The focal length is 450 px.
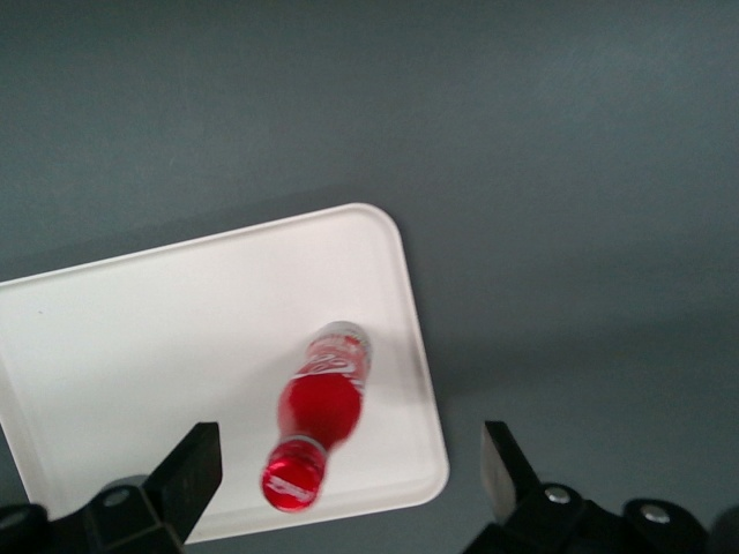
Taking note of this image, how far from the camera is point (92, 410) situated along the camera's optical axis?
1.279ft

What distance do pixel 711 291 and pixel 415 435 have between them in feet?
0.904

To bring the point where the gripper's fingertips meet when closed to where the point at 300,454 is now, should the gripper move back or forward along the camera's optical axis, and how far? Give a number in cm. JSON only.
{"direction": "forward", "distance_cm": 5.1}

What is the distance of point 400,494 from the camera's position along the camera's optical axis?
15.48 inches

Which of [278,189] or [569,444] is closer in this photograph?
[278,189]

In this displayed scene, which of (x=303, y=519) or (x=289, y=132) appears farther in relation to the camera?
(x=303, y=519)

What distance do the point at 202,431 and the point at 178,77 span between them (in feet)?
1.031

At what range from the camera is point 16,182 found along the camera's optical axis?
0.364 meters

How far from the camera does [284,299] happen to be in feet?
1.217

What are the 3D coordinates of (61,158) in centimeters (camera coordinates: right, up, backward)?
(-25.6, 9.7, -36.0)

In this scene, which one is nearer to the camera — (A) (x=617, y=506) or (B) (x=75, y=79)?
(B) (x=75, y=79)

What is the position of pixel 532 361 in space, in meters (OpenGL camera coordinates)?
(0.134, -0.072, -0.377)

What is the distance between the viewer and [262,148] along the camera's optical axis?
35.5 centimetres

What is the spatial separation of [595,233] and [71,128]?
0.433 meters

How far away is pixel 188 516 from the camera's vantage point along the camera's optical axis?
119mm

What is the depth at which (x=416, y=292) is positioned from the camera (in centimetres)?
37.1

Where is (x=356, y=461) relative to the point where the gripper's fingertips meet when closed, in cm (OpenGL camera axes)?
(-0.7, -10.9, -23.7)

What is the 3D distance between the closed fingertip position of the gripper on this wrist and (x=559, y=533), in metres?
0.085

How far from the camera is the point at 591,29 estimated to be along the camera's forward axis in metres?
0.336

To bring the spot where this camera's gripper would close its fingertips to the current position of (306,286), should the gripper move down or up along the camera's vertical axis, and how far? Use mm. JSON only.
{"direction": "up", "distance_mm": 46}

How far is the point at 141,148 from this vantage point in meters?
0.357

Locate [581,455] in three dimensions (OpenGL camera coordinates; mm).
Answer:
(182, -157, -389)

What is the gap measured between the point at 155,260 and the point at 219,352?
0.094 m

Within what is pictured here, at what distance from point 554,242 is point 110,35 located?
38.9cm

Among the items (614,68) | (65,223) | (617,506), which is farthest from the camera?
(617,506)

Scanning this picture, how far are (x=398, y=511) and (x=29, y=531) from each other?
1.184ft

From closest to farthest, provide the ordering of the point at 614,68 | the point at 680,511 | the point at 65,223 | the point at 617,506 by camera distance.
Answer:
1. the point at 680,511
2. the point at 614,68
3. the point at 65,223
4. the point at 617,506
